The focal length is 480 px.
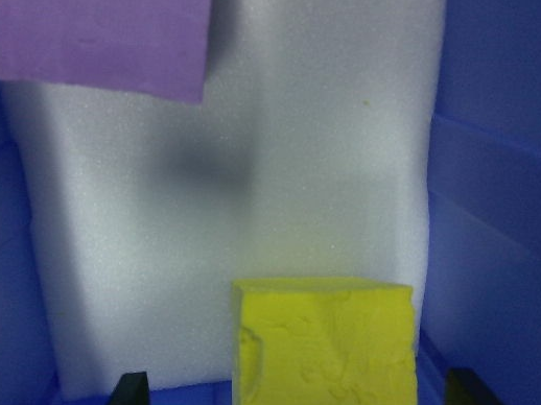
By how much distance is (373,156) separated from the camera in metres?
0.20

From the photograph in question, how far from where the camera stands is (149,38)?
12.4cm

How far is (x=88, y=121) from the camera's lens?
0.612 feet

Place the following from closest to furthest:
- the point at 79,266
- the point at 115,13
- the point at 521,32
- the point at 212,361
the point at 115,13, the point at 521,32, the point at 79,266, the point at 212,361

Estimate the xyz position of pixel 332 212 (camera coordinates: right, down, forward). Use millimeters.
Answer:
(27, 4, 210)

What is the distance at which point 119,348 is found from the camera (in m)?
0.22

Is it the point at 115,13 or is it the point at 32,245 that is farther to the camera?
the point at 32,245

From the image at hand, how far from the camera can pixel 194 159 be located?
7.74 inches

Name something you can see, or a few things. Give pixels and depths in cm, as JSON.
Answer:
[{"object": "yellow block", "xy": [326, 368], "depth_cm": 15.9}]

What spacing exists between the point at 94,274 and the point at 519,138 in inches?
6.66

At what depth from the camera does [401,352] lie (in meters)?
0.16

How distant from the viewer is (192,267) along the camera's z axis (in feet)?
0.69

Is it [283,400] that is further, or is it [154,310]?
[154,310]

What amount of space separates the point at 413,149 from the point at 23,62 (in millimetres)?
150

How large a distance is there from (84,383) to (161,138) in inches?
4.74

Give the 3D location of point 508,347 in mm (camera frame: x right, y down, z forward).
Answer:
(82, 50, 168)

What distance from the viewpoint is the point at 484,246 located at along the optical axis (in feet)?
0.58

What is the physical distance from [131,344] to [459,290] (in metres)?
0.14
